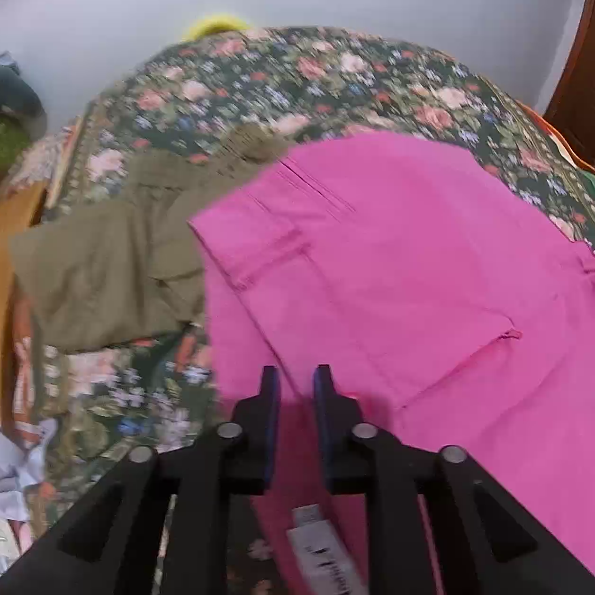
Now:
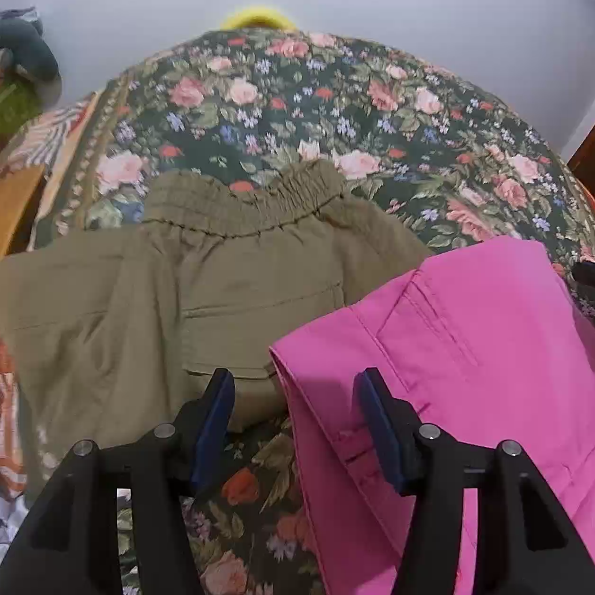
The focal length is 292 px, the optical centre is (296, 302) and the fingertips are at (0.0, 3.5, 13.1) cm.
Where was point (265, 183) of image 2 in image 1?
[214, 151]
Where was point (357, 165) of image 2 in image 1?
[289, 124]
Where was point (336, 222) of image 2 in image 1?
[259, 160]
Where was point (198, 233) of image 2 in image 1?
[161, 189]
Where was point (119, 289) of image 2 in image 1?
[106, 235]
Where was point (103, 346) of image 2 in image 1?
[94, 273]
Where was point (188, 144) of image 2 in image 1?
[155, 136]
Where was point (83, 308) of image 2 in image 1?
[81, 252]
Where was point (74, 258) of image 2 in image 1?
[75, 223]
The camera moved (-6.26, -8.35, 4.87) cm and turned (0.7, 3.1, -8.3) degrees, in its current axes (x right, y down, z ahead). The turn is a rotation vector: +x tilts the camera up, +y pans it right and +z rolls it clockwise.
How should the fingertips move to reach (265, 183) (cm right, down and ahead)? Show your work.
In image 1: (214, 151)
Lens distortion: too large to triangulate
Depth by eye ≈ 28.7 cm
Right of the camera ≈ -3.3 cm
Down from the camera ≈ -12.4 cm
Offset = (right, down, depth) - fingertips = (-3.3, -12.4, 28.7) - (0.0, 3.5, 13.1) = (-3.3, -15.9, 15.6) cm
Between the fingers? no
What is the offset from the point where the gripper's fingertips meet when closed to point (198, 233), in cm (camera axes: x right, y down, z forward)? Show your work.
In image 1: (161, 189)
Lens distortion: too large to triangulate
Depth by eye ≈ 21.6 cm
Right of the camera ≈ -7.7 cm
Down from the camera ≈ -5.4 cm
Offset = (right, down, depth) - fingertips = (-7.7, -5.4, 21.6) - (0.0, 3.5, 13.1) = (-7.7, -8.9, 8.5) cm
Between the fingers? no
